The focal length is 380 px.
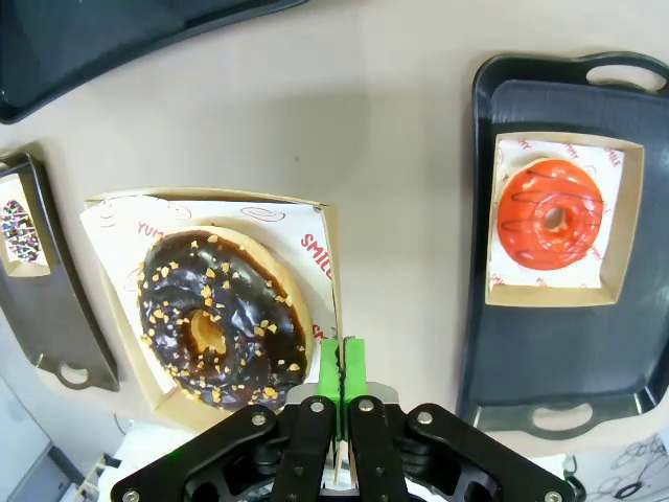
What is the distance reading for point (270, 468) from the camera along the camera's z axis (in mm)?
95

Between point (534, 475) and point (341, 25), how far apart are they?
30.2cm

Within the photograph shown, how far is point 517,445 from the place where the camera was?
42.5cm

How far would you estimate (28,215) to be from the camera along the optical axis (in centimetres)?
36.6

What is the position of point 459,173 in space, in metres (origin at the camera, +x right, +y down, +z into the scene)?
(0.097, -0.070, 0.292)

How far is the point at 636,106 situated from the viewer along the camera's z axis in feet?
0.766

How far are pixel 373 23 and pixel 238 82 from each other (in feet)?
0.402

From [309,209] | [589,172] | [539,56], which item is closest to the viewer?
[309,209]

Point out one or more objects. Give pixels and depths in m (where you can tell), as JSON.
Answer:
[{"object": "red donut", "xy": [550, 222], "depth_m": 0.264}, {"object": "dark chocolate donut", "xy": [220, 329]}]

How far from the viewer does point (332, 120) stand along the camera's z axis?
0.964 ft

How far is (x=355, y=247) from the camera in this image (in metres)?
0.342

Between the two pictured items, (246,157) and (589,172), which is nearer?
(589,172)

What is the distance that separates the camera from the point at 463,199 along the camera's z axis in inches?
11.85

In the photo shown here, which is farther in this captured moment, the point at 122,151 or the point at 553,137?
the point at 122,151

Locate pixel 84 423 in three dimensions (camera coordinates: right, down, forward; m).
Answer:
(-1.992, 1.274, 2.292)

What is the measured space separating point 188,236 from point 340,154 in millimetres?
195

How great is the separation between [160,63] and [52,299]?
416 millimetres

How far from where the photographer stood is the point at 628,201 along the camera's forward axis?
0.812ft
